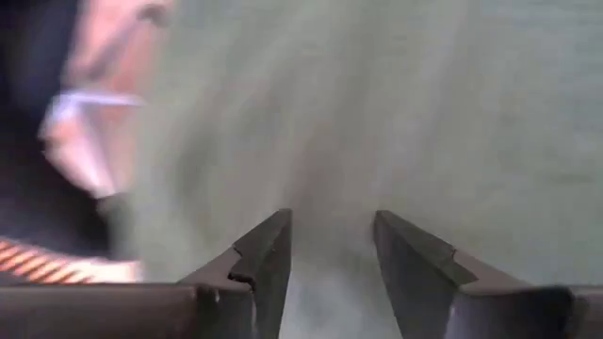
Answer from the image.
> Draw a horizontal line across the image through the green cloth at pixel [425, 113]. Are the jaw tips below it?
yes
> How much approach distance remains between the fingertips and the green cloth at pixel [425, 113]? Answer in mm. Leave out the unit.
21
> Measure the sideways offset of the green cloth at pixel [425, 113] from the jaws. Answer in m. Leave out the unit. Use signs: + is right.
0.036
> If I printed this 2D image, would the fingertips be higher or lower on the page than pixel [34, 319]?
higher
